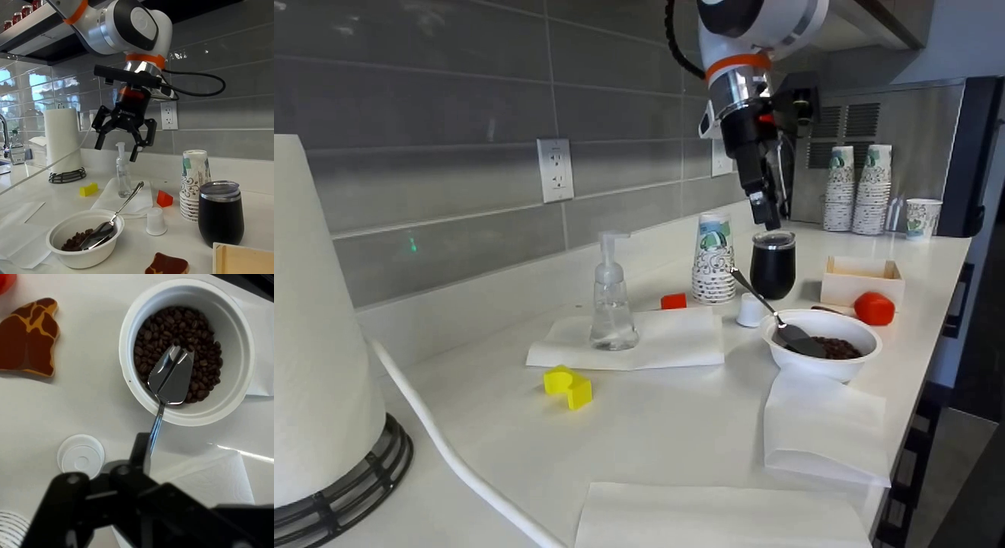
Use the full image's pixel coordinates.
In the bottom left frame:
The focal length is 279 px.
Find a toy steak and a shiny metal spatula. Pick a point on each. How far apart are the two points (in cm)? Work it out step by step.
Toy steak: pixel (24, 339), depth ≈ 28.1 cm
Shiny metal spatula: pixel (175, 380), depth ≈ 31.1 cm
Difference across the image ≈ 15.6 cm
Depth difference = 31.1 − 28.1 = 3.0 cm
Straight-line distance = √(difference across the image² + depth difference²) = √(15.6² + 3.0²) = 15.9 cm
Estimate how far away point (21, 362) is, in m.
0.281
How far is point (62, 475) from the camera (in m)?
0.109
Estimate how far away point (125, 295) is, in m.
0.322
